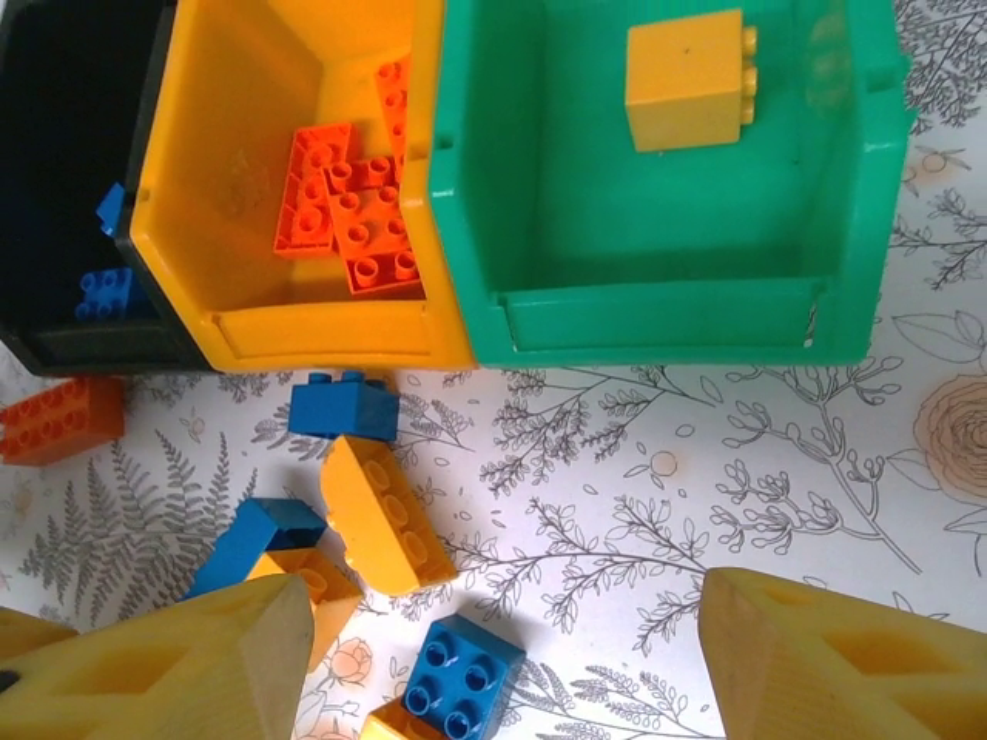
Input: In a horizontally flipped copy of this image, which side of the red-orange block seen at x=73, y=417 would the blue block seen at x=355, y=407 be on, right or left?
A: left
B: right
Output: A
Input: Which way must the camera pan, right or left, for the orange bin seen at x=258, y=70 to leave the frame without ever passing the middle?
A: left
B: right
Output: B
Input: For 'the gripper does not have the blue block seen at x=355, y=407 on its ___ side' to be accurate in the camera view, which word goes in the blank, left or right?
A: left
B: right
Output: B
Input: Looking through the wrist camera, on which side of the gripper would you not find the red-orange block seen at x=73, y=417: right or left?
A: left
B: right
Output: B
